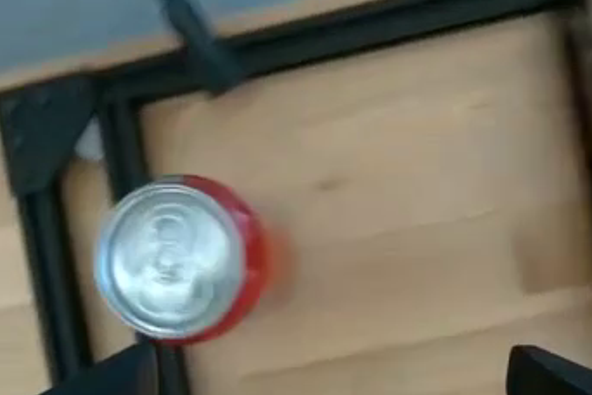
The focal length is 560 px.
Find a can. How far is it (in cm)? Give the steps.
Pixel: (182, 265)
Edge pixels: (181, 175), (181, 342)
Span in the image = 342 - 175 = 167 px
Actual span ≈ 5.9 cm
Distance from the camera = focal length × actual span / span in the image = 560 × 5.9 / 167 = 19.8 cm
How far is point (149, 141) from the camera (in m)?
0.329
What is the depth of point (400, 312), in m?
0.312
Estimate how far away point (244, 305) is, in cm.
20.7
